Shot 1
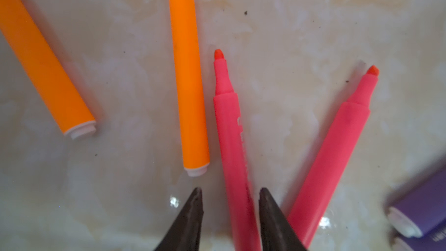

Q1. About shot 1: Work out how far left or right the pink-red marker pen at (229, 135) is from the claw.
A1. right: 1 millimeter

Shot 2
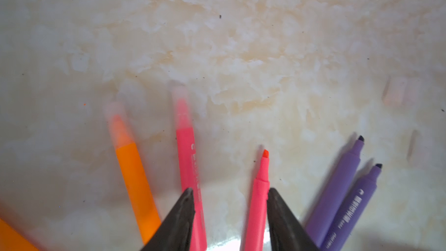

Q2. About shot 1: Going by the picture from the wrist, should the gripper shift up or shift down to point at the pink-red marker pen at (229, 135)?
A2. up

